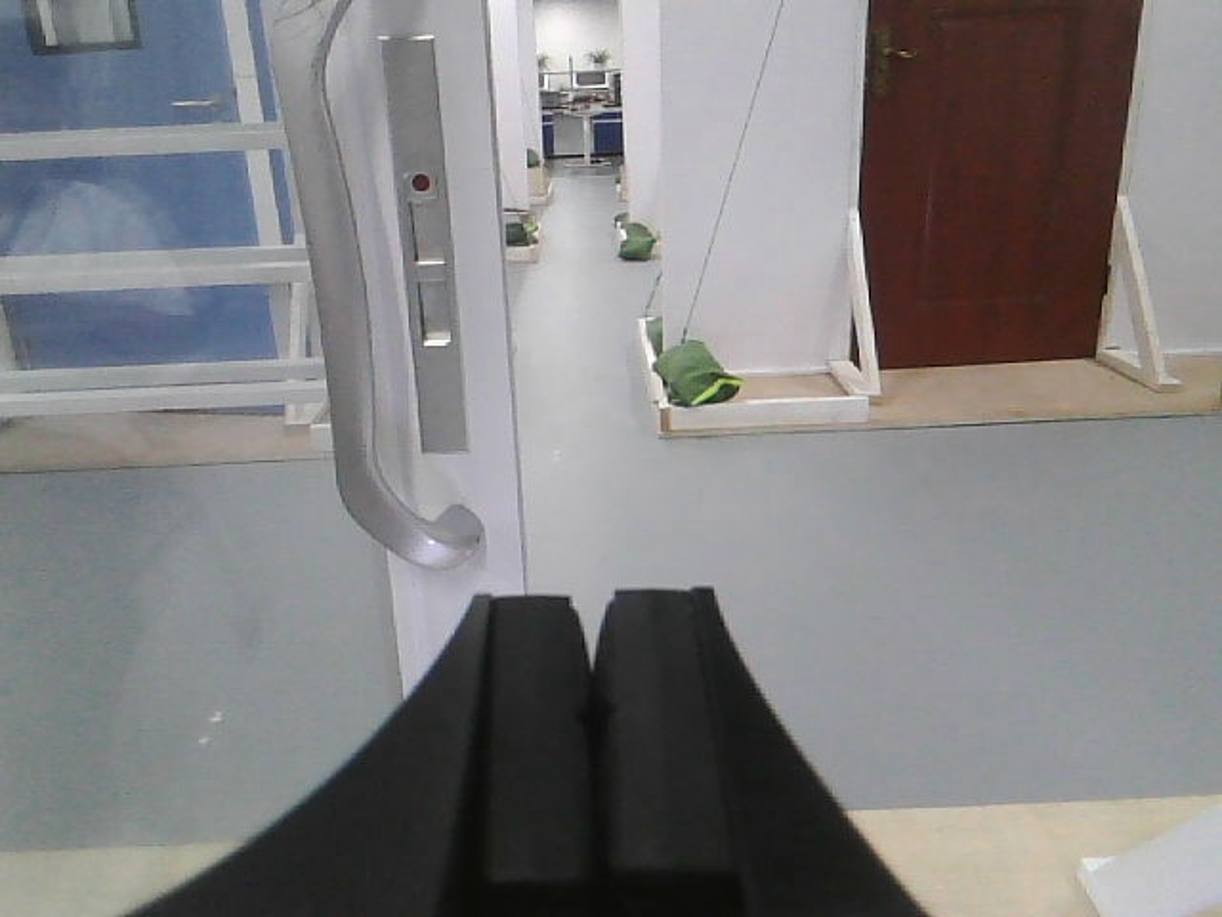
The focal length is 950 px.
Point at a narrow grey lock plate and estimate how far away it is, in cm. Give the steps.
Position in the image: (409, 58)
Opposite edges: (401, 246), (450, 241)
Span in the image = sqrt((450 - 401)^2 + (246 - 241)^2) = 49 px
Physical span ≈ 2.6 cm
Distance = focal length * physical span / span in the image = 950 * 2.6 / 49 = 50.4 cm
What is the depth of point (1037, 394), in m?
2.883
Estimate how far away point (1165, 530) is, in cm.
209.1
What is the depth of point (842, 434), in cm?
269.9
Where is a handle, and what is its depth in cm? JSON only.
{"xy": [440, 543], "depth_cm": 50.5}
